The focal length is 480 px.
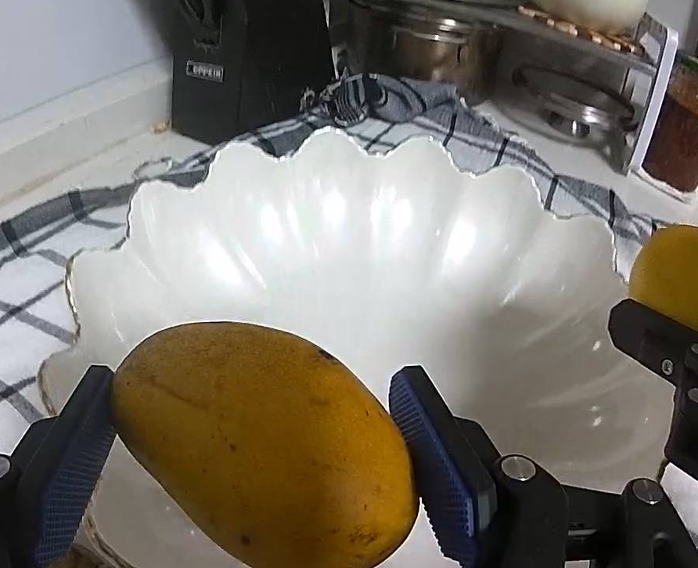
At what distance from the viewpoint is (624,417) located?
0.197 meters

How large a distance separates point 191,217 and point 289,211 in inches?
2.38

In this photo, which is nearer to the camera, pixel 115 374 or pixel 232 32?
pixel 115 374

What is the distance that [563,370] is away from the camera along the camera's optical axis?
0.241 metres

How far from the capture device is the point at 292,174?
281 mm

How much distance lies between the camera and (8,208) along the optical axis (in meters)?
0.305

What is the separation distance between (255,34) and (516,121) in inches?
13.03

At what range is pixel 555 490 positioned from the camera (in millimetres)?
73

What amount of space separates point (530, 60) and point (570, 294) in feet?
1.492

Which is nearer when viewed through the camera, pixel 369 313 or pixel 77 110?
pixel 369 313

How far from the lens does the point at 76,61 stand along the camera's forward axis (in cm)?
33.1

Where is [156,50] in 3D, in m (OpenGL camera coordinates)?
(-0.180, 0.227, -0.401)

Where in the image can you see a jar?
[685, 128]

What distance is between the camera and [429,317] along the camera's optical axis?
27.9cm

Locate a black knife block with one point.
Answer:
(248, 16)

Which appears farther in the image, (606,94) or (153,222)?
(606,94)

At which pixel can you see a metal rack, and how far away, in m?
[519, 16], 0.424 m

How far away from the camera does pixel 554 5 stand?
0.427 meters

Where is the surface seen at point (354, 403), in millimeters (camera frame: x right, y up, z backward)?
(2, -24, -94)

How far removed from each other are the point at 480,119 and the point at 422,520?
409mm
